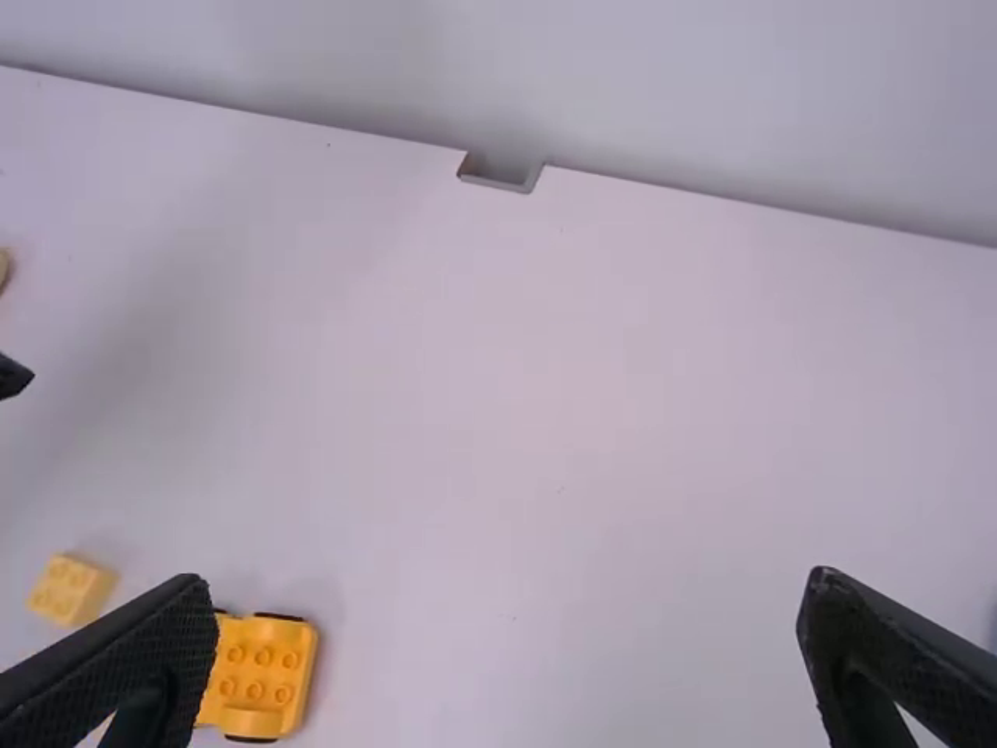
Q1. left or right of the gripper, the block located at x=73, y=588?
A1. Left.

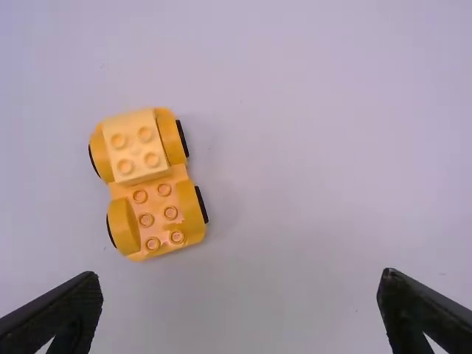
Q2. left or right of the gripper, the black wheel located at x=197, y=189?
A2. Left.

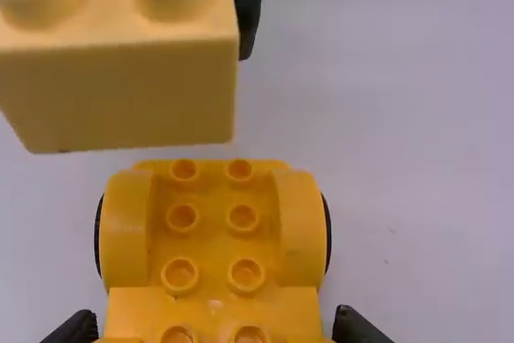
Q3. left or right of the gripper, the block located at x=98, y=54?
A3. Left.

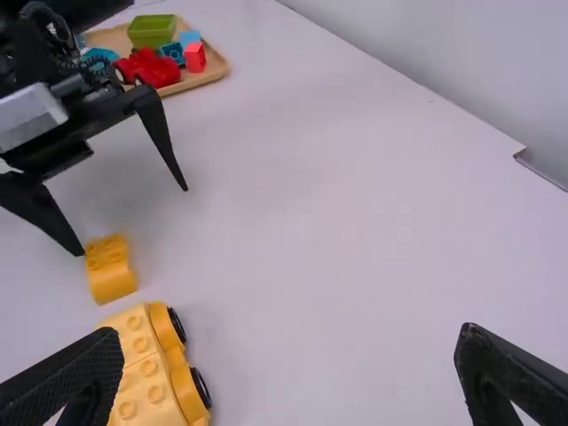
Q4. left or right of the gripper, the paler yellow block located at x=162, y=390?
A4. Left.

